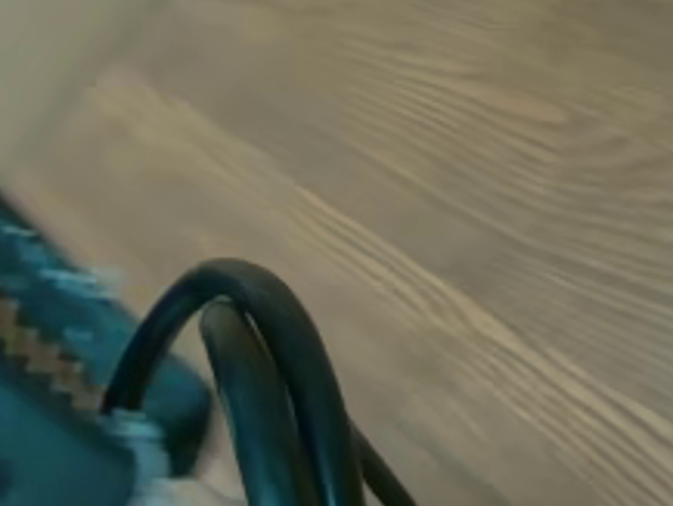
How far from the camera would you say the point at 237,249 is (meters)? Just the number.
0.68

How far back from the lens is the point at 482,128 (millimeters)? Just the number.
613

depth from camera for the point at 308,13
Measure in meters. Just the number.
0.78

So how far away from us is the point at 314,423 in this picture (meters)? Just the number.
0.10

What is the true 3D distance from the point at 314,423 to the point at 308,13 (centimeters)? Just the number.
71

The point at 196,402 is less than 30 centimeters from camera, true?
yes

